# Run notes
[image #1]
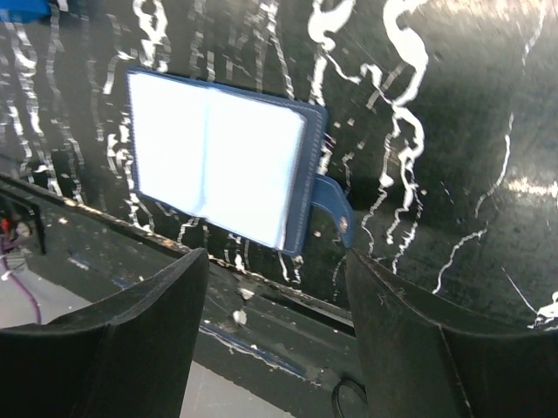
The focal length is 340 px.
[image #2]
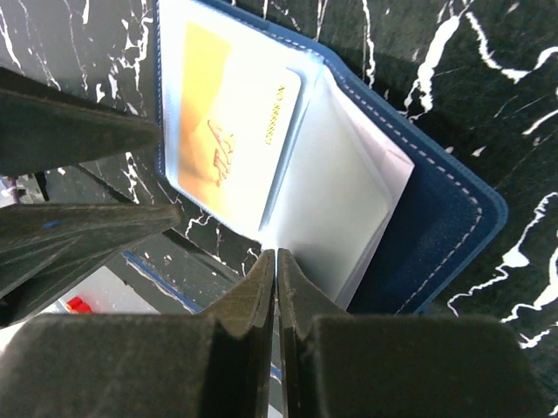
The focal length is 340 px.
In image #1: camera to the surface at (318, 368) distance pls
Approximately 282 mm
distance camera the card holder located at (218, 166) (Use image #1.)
Approximately 238 mm
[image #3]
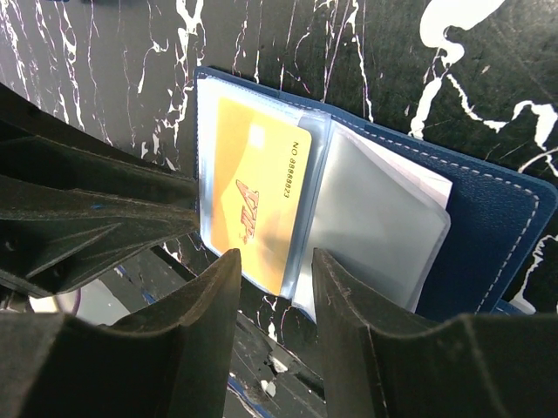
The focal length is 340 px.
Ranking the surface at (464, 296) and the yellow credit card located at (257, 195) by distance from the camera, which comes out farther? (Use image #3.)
The yellow credit card located at (257, 195)
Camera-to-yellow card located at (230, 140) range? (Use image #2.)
Approximately 146 mm
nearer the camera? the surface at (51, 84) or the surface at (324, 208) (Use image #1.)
The surface at (324, 208)
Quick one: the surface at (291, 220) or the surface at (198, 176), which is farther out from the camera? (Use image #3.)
The surface at (198, 176)
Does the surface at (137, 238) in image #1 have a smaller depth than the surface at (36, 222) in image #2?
Nope
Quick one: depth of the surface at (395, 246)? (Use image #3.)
Approximately 125 mm
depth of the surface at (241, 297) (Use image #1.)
Approximately 294 mm
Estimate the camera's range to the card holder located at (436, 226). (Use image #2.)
Approximately 118 mm
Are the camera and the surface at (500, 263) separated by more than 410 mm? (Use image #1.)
Nope
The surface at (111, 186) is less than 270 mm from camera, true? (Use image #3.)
Yep
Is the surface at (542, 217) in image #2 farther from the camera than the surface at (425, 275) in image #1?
Nope
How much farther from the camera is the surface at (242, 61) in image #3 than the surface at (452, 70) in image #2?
58 mm
